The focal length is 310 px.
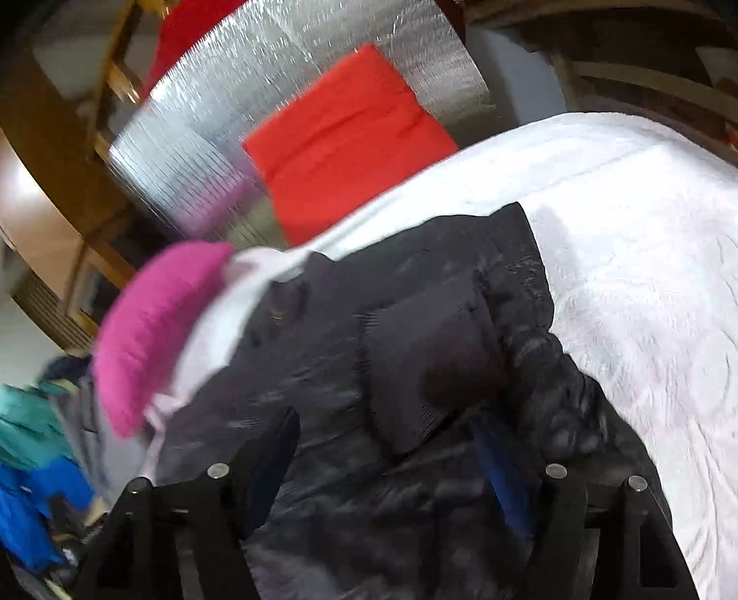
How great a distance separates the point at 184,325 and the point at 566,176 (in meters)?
0.543

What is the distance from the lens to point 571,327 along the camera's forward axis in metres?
0.168

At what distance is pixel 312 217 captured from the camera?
570 millimetres

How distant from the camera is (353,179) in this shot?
531mm

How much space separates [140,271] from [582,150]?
3.474ft

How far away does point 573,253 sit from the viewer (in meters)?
0.199

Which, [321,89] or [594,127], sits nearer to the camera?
[594,127]

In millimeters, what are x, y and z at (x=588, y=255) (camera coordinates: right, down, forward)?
(168, -38, 189)

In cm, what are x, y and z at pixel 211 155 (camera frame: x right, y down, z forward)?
(-42.7, -40.0, 68.1)

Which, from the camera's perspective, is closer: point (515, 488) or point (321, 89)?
point (515, 488)

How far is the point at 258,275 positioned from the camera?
48.6cm

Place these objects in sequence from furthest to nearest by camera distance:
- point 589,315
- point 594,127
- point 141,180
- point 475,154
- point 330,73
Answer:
point 141,180
point 330,73
point 475,154
point 594,127
point 589,315

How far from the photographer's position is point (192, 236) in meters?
0.850

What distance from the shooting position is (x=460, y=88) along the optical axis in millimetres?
586

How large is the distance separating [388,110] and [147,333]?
0.559m

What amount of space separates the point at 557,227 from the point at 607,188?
0.261 feet

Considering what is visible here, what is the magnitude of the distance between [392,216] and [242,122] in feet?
1.743

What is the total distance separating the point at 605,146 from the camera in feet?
0.811

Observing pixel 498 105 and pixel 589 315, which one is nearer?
pixel 589 315

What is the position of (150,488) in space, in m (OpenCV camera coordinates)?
(-0.063, 0.050, 0.056)

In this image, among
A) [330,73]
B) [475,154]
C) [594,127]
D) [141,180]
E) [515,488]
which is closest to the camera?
[515,488]

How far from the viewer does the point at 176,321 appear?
378 millimetres

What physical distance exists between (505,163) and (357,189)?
273mm
